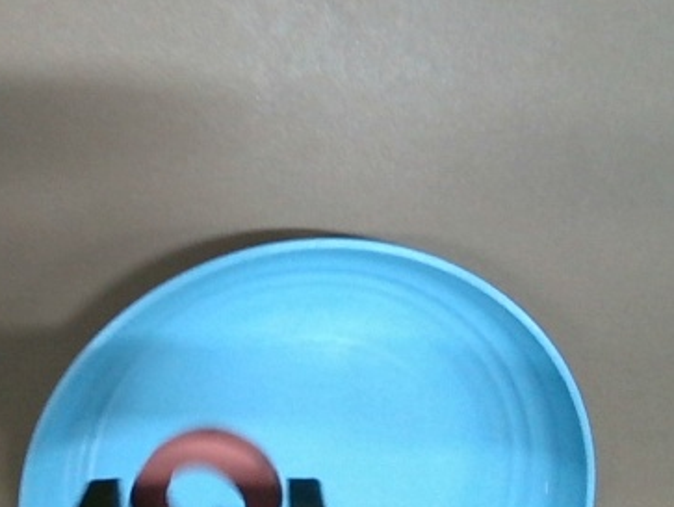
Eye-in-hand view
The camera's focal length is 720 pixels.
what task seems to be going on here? Probably placing or picking up an object at a plate
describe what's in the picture A reddish ring-shaped object sits between two dark gripper tips over a light blue plate on a plain brownish-grey surface.
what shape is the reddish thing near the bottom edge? It looks like a ring, with its lower part cut off by the frame.
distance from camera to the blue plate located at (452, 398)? 26.5cm.
